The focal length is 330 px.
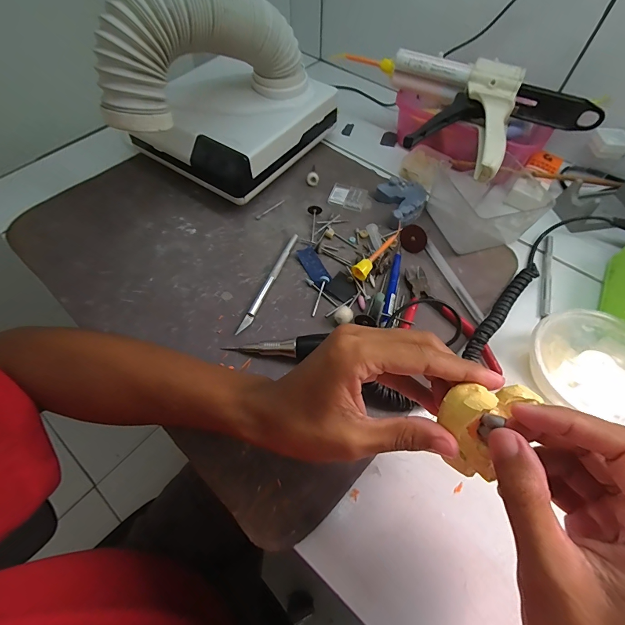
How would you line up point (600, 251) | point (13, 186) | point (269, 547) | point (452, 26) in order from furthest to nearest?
point (452, 26), point (13, 186), point (600, 251), point (269, 547)

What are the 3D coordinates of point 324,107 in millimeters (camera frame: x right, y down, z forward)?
(15, -264, 430)

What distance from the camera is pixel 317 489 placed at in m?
0.265

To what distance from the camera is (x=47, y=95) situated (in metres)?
0.367

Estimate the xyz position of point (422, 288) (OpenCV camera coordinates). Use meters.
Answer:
(0.115, -0.025, 0.350)

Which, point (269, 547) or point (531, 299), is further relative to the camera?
point (531, 299)

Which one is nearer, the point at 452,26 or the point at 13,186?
the point at 13,186

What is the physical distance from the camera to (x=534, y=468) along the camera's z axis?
153 millimetres

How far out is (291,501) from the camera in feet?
0.854

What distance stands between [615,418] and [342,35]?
673mm

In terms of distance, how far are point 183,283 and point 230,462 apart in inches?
7.41

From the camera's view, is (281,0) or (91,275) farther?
(281,0)

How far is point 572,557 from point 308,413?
13.2 centimetres

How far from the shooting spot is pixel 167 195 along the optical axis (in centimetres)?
42.6

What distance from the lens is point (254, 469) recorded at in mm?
270

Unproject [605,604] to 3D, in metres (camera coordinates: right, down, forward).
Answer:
(0.114, 0.114, 0.130)

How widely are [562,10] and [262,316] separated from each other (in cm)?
48.4

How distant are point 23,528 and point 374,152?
63.9 centimetres

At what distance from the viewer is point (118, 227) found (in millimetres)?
399

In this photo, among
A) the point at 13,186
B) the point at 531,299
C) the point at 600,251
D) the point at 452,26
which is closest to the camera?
the point at 531,299

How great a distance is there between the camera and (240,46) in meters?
0.341

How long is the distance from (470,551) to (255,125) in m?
0.453

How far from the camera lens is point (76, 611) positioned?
239 millimetres
